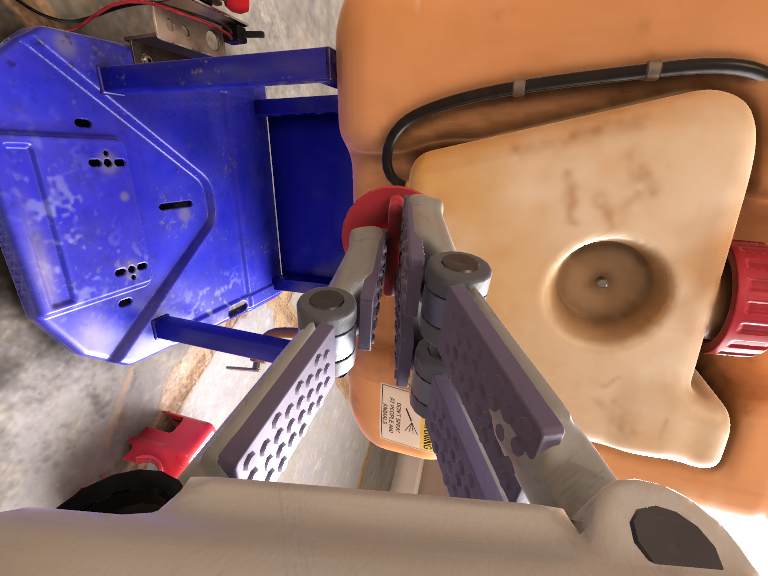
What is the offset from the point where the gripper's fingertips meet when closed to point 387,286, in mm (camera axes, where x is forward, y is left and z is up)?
(18, 1, -5)

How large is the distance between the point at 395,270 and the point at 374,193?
3.0cm

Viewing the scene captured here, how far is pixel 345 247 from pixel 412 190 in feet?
0.116

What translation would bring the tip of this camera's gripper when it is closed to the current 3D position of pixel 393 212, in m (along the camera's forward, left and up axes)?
(0.002, -0.001, 0.021)

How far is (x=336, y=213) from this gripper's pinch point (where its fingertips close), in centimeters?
38.2

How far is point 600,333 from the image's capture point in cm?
22.0

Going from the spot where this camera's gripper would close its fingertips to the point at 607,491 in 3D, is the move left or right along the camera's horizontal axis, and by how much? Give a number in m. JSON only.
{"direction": "right", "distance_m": 0.022}

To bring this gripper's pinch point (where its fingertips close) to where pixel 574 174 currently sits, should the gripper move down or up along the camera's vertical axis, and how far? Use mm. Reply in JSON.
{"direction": "up", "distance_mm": 50}

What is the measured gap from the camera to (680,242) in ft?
0.617

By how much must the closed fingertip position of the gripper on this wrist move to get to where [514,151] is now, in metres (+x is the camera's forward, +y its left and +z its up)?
(0.060, -0.062, 0.062)

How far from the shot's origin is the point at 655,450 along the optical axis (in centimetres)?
22.3

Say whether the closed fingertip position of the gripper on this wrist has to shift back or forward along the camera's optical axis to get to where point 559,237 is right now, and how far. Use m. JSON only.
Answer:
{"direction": "forward", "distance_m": 0.067}

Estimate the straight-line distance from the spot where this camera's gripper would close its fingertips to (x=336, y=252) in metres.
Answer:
0.391

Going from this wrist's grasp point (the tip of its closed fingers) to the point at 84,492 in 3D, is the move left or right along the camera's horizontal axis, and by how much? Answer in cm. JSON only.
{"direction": "left", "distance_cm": 4.1}

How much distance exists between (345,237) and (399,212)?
3.0 cm

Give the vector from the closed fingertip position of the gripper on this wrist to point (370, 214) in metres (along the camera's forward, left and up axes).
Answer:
(0.016, 0.008, 0.023)

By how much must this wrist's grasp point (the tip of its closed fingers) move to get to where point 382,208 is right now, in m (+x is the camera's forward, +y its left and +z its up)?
(0.015, 0.003, 0.025)

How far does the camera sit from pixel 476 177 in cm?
19.8

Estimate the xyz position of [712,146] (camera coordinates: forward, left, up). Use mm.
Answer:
(174, -148, 64)

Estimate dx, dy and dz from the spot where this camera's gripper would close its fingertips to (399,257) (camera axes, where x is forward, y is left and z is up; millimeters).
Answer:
(15, -3, 6)
